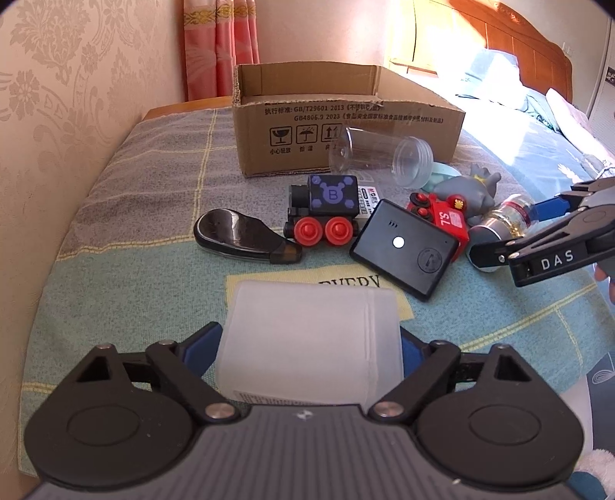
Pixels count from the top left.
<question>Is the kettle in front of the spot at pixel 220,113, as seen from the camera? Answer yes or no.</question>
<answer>Kettle not visible.</answer>
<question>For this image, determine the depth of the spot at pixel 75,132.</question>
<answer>22.1 cm.</answer>
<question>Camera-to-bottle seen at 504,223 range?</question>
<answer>18.5 cm.</answer>
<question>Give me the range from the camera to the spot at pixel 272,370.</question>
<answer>11.1 cm.</answer>
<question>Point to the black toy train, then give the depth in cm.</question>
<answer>327,204, 19.4 cm</answer>
